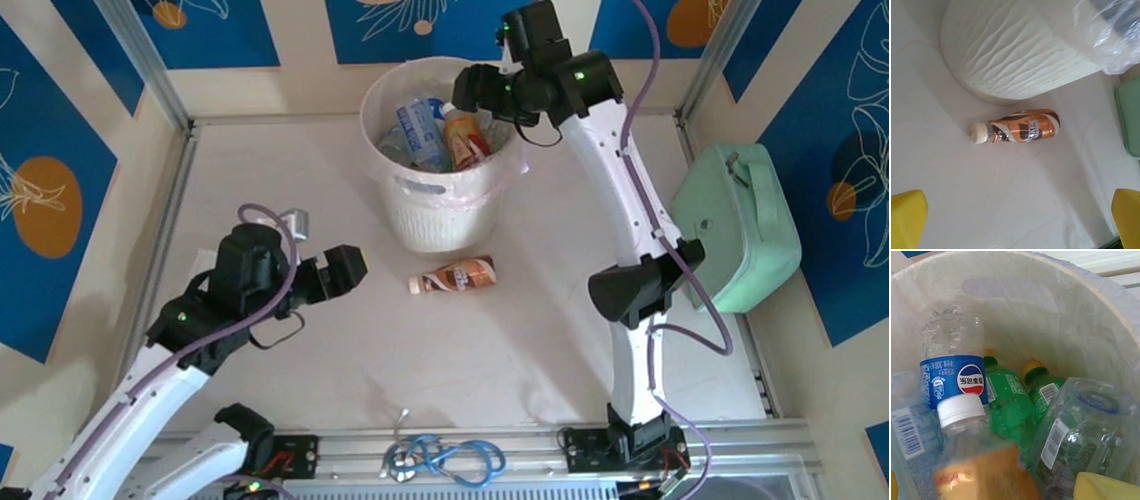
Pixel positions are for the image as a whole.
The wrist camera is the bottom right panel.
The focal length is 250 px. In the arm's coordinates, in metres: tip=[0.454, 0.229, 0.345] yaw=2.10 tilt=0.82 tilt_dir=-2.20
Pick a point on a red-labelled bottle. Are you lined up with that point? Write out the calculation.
Red-labelled bottle: pixel (990, 490)
Where the gripper would land, going straight down: (1024, 476)
Gap right in the picture ≈ -0.015 m
Gap up in the picture ≈ -0.006 m
Picture right, in the arm's axes = (cos(yaw), sin(yaw)) = (cos(2.10), sin(2.10)) = (-0.505, 0.863)
Picture up, in the arm's axes = (-sin(yaw), cos(yaw)) = (-0.863, -0.505)
Move = gap right × picture right + gap up × picture up = -0.015 × (-0.505, 0.863) + (-0.006) × (-0.863, -0.505) = (0.013, -0.010) m
New position = tip + move = (0.454, 0.229) + (0.013, -0.010) = (0.467, 0.219) m
Distance to move = √(0.013² + (-0.010)²) = 0.016 m
Lined up (within 0.02 m)? 0.016 < 0.02, so yes
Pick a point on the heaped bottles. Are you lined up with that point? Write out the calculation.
Heaped bottles: pixel (951, 377)
Where the gripper would land, going straight down: (1024, 476)
Gap right in the picture ≈ -0.058 m
Gap up in the picture ≈ 0.071 m
Picture right, in the arm's axes = (cos(yaw), sin(yaw)) = (cos(2.10), sin(2.10)) = (-0.505, 0.863)
Picture up, in the arm's axes = (-sin(yaw), cos(yaw)) = (-0.863, -0.505)
Move = gap right × picture right + gap up × picture up = -0.058 × (-0.505, 0.863) + 0.071 × (-0.863, -0.505) = (-0.032, -0.086) m
New position = tip + move = (0.454, 0.229) + (-0.032, -0.086) = (0.422, 0.143) m
Distance to move = √((-0.032)² + (-0.086)²) = 0.092 m
Lined up (within 0.02 m)? 0.092 ≥ 0.02, so no
